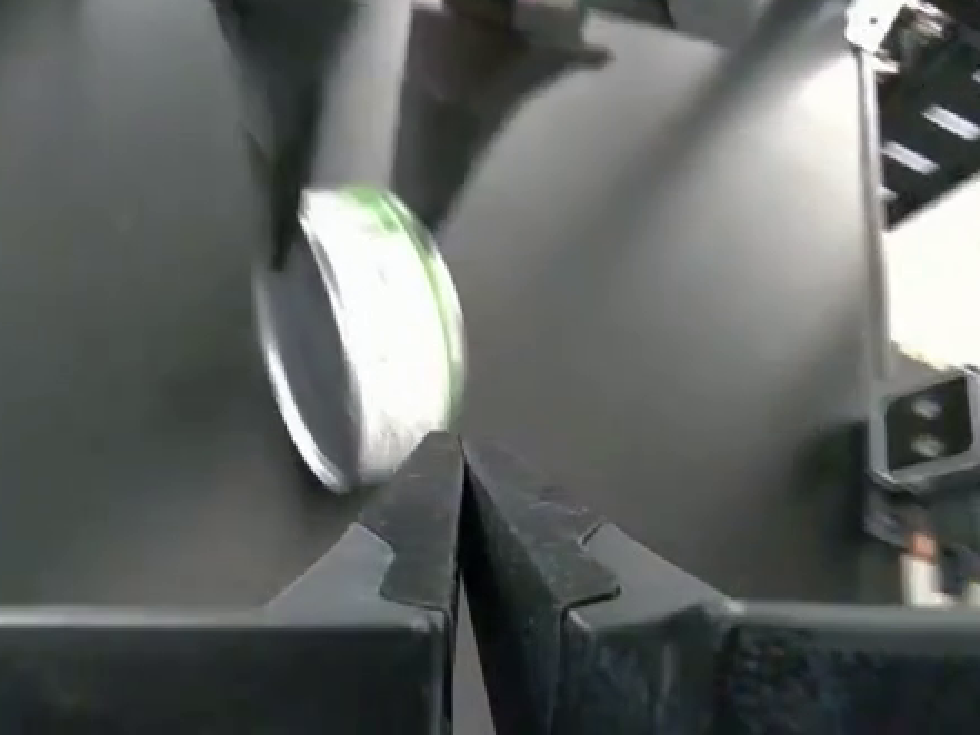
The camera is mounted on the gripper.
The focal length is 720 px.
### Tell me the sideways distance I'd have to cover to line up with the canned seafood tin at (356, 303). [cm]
Maybe 2.0 cm left.

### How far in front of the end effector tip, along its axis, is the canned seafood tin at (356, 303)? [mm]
Around 61 mm forward.

